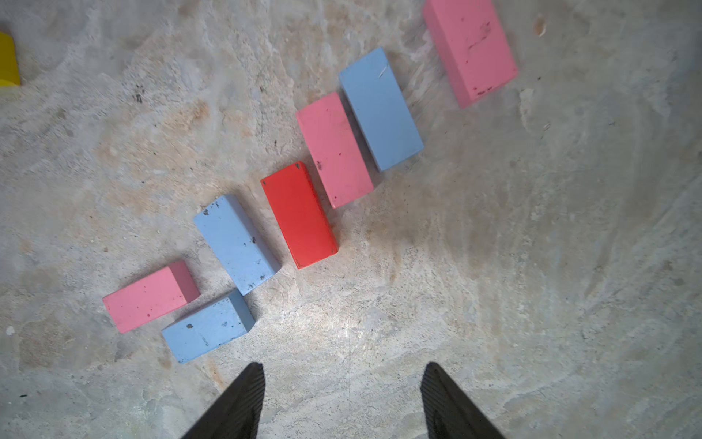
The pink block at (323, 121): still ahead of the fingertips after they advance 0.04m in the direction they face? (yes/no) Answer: yes
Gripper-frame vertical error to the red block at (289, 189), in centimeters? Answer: 3.9cm up
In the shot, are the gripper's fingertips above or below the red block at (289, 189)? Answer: below
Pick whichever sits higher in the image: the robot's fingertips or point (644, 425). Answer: the robot's fingertips
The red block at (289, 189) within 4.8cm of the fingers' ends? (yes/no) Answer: no
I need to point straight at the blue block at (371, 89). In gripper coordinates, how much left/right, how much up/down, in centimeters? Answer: 1.7cm right; 9.3cm up
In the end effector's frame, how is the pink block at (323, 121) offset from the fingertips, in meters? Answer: 0.012m left; 0.076m up; 0.101m forward
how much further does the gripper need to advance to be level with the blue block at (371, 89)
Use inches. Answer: 4.1in
